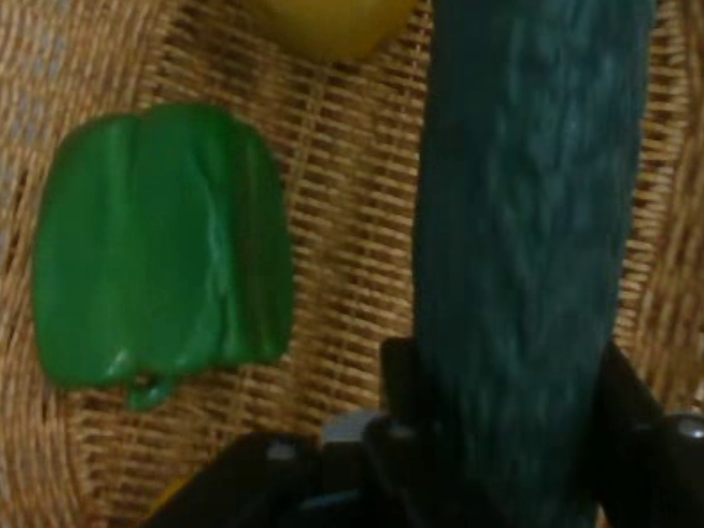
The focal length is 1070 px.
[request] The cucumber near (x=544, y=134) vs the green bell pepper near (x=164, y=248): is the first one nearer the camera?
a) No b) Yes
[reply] b
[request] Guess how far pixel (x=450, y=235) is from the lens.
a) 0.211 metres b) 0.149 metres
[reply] b
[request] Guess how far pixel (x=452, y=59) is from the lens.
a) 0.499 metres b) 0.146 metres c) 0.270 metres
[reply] b
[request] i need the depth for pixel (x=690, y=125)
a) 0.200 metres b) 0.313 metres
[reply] b
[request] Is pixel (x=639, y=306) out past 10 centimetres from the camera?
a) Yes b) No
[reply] a
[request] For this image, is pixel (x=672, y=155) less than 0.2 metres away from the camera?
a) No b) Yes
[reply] a
